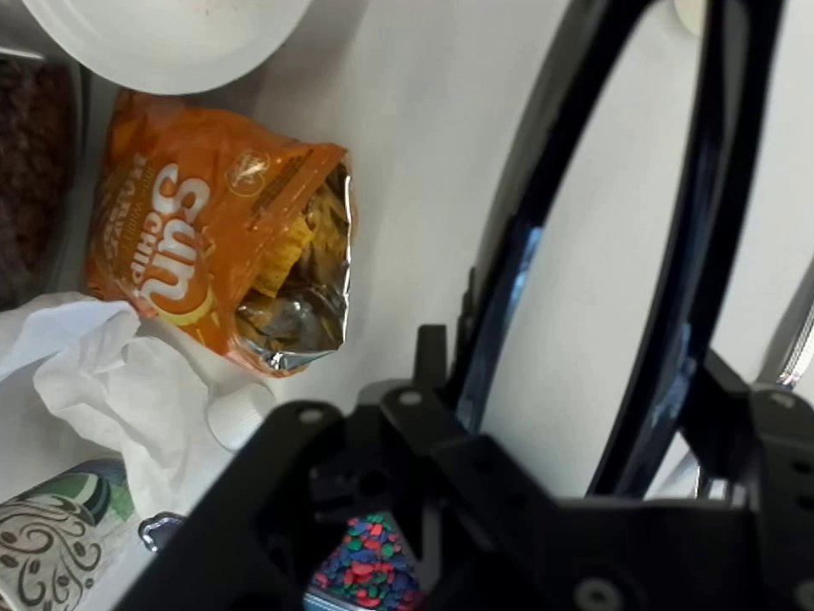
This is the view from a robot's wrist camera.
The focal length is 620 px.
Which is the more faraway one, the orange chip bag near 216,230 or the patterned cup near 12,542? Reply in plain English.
The patterned cup is the farther one.

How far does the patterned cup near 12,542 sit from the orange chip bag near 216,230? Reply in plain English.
Roughly 199mm in a straight line.

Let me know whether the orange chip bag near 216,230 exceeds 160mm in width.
Nope.

